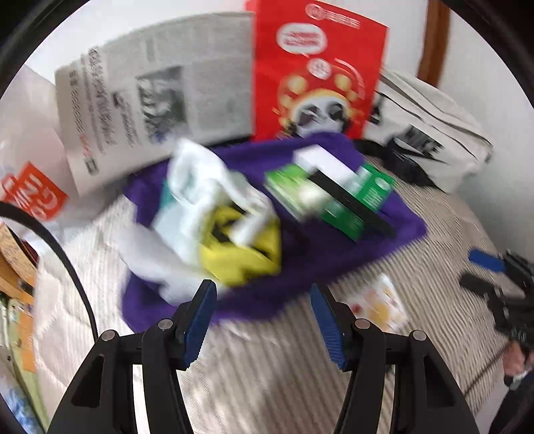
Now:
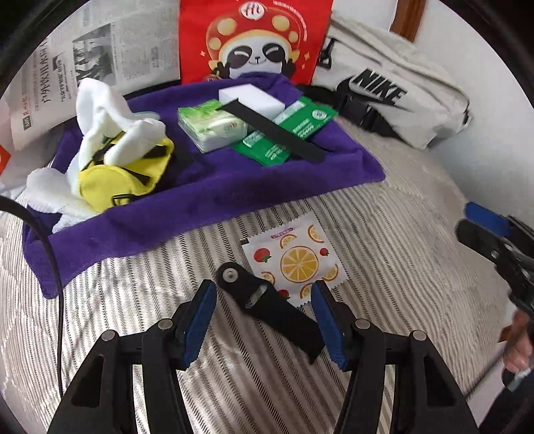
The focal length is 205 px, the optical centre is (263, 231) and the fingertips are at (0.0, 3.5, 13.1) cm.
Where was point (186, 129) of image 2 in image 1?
[279, 197]
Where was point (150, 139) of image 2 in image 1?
[267, 218]
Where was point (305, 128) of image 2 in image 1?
[373, 197]
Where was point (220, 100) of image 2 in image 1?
[299, 165]
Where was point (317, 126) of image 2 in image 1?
[383, 196]
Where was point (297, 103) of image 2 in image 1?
[363, 170]
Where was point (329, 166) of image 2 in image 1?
[399, 239]
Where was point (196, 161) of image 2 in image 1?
[284, 228]
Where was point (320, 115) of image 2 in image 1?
[383, 183]
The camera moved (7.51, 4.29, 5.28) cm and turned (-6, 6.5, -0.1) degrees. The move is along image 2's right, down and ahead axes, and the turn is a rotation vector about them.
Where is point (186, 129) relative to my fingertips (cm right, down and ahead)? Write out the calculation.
Match in image 1: (279, 197)
Lens distortion: too large to triangulate
Depth ≈ 19.0 cm
Right of the camera ≈ -8.3 cm
Down from the camera ≈ -11.0 cm
From the fingertips = (right, down, depth) − fingertips = (-8.3, -11.0, 19.0) − (0.0, 3.5, 13.1) = (-8.3, -14.5, 5.9) cm
Between the fingers? no
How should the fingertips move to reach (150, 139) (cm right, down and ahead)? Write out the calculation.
Match in image 1: (267, 218)
Lens distortion: too large to triangulate
Depth ≈ 13.6 cm
Right of the camera ≈ -9.2 cm
Down from the camera ≈ -7.4 cm
From the fingertips = (right, down, depth) − fingertips = (-9.2, -7.4, 13.6) − (0.0, 3.5, 13.1) = (-9.2, -10.9, 0.5) cm
Between the fingers? no
